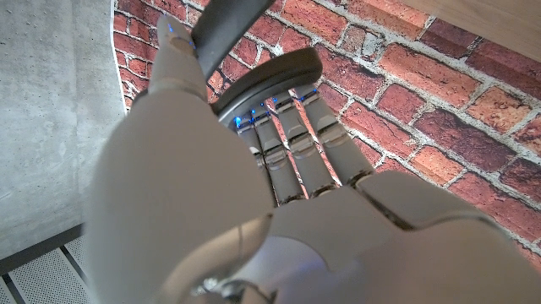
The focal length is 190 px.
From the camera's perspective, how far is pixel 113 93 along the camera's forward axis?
95.5cm

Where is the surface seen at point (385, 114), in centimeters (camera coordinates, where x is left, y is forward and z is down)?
(-28.8, 45.4, -9.5)

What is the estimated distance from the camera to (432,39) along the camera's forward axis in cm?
39.8

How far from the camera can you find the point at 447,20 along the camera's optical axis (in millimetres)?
378

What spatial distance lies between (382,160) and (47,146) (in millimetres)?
1360

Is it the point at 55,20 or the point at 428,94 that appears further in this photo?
the point at 55,20

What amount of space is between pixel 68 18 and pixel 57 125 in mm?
427

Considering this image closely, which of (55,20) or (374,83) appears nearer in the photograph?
(374,83)

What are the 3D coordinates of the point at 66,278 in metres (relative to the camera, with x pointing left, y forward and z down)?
(1.091, 1.027, 0.608)

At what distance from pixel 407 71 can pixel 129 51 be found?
3.277ft

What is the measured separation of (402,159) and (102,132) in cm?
134.9

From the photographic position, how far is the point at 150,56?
788mm

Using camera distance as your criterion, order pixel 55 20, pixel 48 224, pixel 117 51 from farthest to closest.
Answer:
pixel 48 224
pixel 117 51
pixel 55 20

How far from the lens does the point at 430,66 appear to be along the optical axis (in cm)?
40.3

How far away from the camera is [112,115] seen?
1.011 metres

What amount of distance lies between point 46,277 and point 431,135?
1758mm

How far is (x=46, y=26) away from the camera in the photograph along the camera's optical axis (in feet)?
2.231

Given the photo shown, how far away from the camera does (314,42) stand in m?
0.485

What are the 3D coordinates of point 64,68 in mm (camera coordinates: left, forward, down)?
(827, 772, -333)

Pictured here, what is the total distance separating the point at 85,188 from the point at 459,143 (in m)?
1.667

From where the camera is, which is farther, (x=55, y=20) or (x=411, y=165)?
(x=55, y=20)

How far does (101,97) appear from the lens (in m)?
0.925

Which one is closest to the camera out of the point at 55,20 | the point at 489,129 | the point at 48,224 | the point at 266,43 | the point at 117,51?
the point at 489,129
